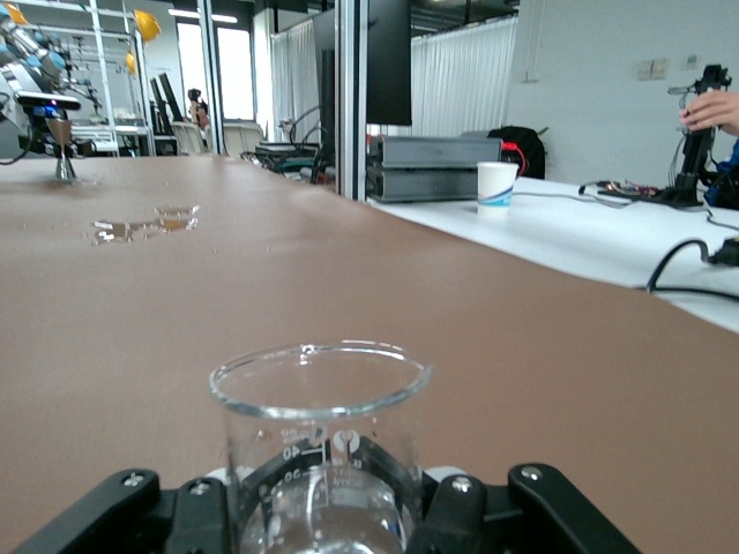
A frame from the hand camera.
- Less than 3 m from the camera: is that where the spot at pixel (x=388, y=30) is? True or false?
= True.
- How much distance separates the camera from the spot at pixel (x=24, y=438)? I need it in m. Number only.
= 0.203
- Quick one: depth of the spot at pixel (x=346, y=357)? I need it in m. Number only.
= 0.199
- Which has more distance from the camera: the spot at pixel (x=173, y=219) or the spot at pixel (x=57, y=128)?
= spot at pixel (x=57, y=128)
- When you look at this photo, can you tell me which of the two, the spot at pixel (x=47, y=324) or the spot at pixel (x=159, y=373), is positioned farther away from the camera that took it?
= spot at pixel (x=47, y=324)
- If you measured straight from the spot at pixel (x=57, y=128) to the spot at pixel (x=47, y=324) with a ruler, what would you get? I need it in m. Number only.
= 0.813
